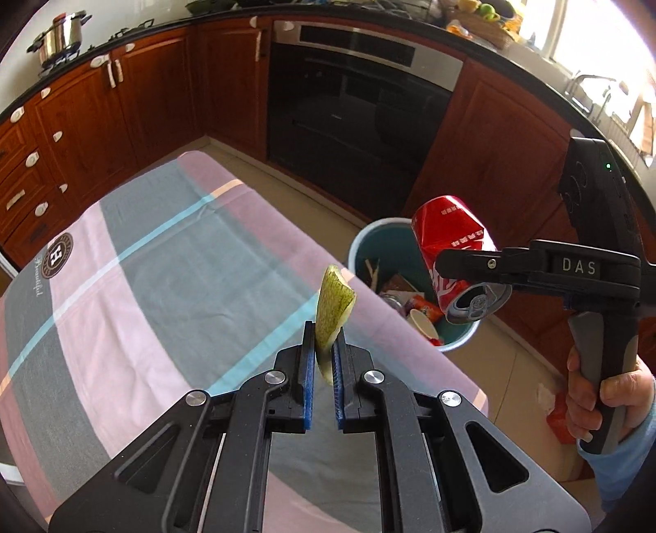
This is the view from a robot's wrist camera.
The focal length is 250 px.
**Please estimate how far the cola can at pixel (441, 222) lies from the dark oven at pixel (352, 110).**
My estimate is 606 mm.

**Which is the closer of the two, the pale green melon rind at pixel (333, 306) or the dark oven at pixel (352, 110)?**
The pale green melon rind is closer to the camera.

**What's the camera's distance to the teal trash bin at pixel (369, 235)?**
Roughly 393 mm from the viewpoint.

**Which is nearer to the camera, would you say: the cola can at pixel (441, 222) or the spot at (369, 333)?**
Pretty sure it's the cola can at pixel (441, 222).

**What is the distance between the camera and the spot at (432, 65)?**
397 mm, roughly.

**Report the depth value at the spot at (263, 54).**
Its depth is about 608 mm.

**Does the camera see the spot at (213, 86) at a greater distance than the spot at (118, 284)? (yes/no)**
yes

